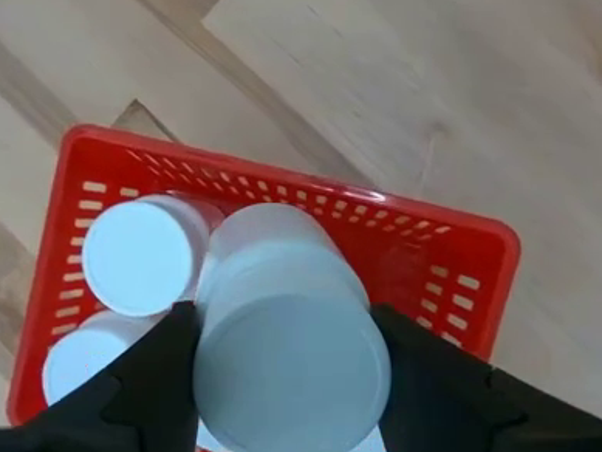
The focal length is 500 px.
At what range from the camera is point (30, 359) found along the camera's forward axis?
16.5 cm

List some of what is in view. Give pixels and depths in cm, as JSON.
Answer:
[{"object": "held bottle", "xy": [291, 361], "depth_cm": 8.3}, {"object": "basket", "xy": [466, 265], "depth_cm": 18.0}]

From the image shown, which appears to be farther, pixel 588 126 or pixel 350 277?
pixel 588 126

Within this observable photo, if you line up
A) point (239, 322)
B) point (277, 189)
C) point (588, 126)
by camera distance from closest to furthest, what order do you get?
point (239, 322)
point (277, 189)
point (588, 126)

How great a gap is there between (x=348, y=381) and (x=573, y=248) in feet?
0.54

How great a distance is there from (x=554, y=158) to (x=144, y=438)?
8.01 inches

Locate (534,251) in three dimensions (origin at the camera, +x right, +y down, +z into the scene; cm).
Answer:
(9.4, 1.1, 21.6)

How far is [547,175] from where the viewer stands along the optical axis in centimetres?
21.5

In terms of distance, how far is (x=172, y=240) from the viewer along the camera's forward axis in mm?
147

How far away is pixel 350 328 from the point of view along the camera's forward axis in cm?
8.3

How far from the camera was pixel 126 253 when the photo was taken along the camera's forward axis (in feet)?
0.48

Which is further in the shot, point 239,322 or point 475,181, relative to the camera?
point 475,181

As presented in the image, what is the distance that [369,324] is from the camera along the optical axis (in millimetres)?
84

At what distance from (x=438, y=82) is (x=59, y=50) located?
16.8 centimetres

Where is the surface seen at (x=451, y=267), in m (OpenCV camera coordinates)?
(0.054, 0.015, 0.192)

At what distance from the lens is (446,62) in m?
0.21

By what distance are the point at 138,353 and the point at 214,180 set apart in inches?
4.37

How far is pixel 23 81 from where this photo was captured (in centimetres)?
22.1
